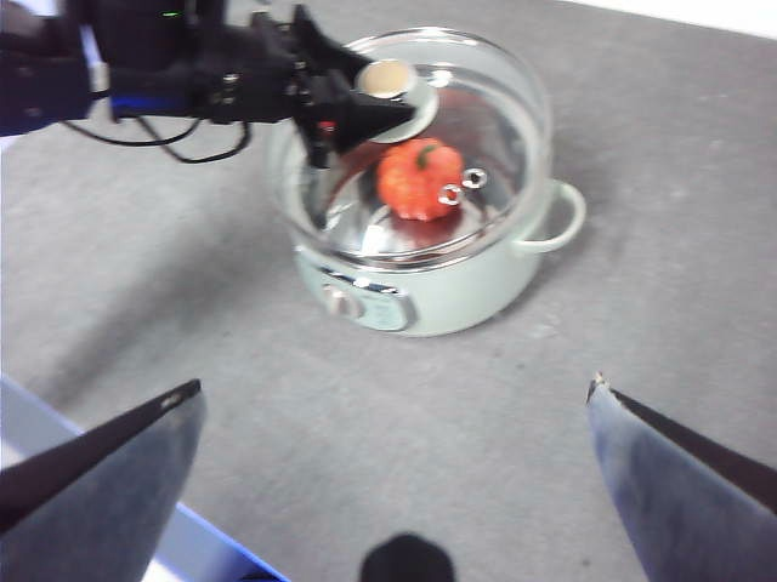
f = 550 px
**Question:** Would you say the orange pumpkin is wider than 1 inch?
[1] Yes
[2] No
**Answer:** 1

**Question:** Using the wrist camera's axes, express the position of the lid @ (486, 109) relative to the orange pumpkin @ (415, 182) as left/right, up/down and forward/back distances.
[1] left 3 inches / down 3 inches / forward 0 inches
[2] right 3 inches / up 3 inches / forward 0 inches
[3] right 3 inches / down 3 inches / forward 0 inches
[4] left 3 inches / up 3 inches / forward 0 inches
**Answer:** 2

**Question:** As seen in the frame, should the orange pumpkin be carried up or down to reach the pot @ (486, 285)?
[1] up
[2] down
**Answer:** 2

